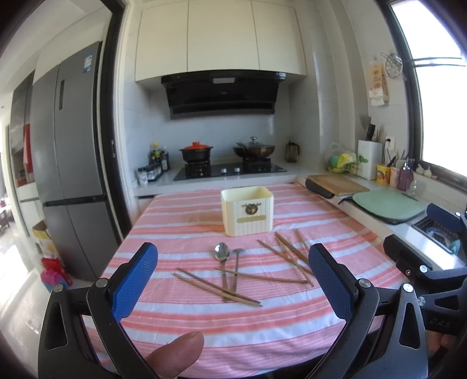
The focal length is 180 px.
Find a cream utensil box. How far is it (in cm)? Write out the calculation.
Position in the image: (247, 207)
Edges: (222, 213), (273, 209)
Size in the image = √((273 - 222)² + (213 - 209)²) = 51 px
True size ≈ 16.2 cm
Distance = focal length × true size / size in the image = 180 × 16.2 / 51 = 57.2 cm
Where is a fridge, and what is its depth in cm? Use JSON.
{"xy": [81, 223], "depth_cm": 94.9}
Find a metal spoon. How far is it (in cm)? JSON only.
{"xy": [222, 252], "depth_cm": 48.3}
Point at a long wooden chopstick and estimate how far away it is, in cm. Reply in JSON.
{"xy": [227, 291], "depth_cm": 35.8}
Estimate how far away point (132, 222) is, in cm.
98.4
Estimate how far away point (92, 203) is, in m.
0.920
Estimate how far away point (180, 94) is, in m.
1.195
